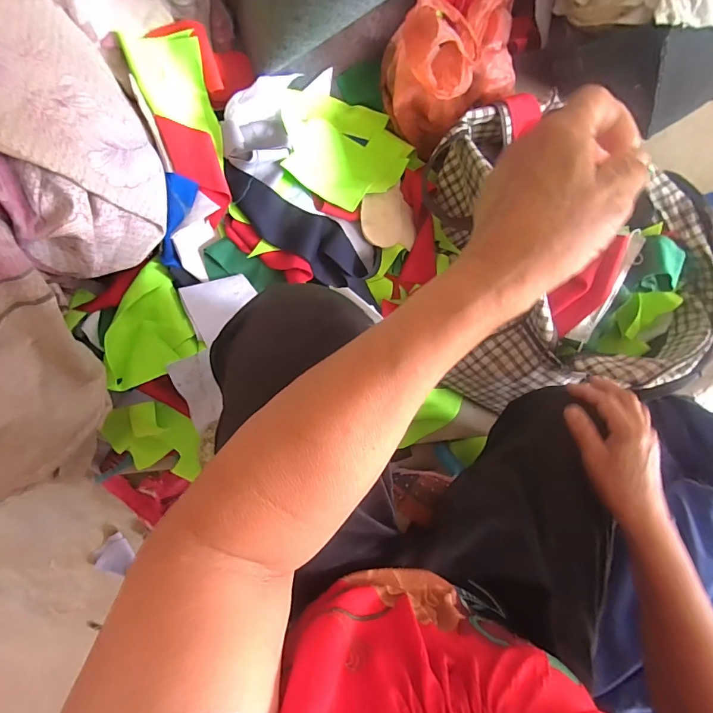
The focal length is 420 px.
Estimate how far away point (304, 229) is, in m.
0.56
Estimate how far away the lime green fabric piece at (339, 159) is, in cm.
61.8
